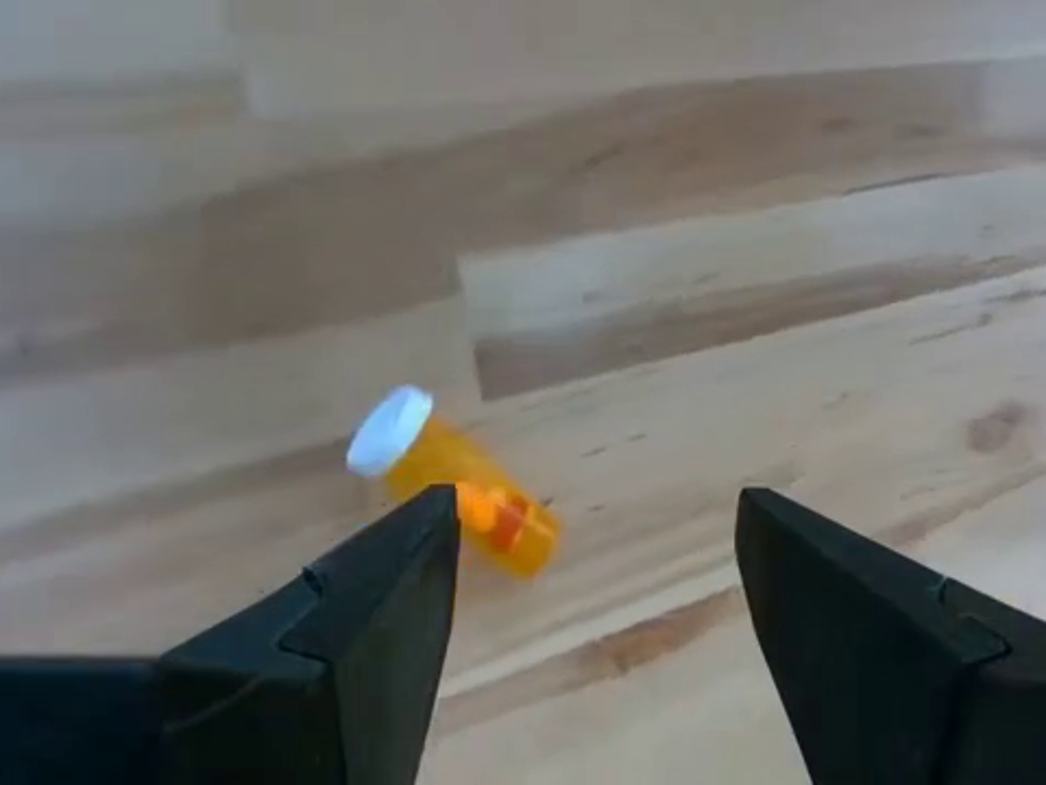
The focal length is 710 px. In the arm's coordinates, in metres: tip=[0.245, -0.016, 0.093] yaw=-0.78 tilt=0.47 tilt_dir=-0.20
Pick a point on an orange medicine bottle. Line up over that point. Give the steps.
Orange medicine bottle: pixel (408, 448)
Going straight down, the gripper lands at: (440, 430)
Error right in the image ≈ -0.010 m
Error up in the image ≈ -0.004 m
Image right, in the arm's axes = (cos(yaw), sin(yaw)) = (cos(-0.78), sin(-0.78)) = (0.711, -0.703)
Image up, in the arm's axes = (-sin(yaw), cos(yaw)) = (0.703, 0.711)
Move = error right · image right + error up · image up = -0.010 · (0.711, -0.703) + (-0.004) · (0.703, 0.711) = (-0.010, 0.004) m
Target = tip + move = (0.245, -0.016) + (-0.010, 0.004) = (0.235, -0.012) m
Length of the move = √((-0.010)² + 0.004²) = 0.011 m
Lined up already (within 0.02 m)? 0.011 < 0.02, so yes
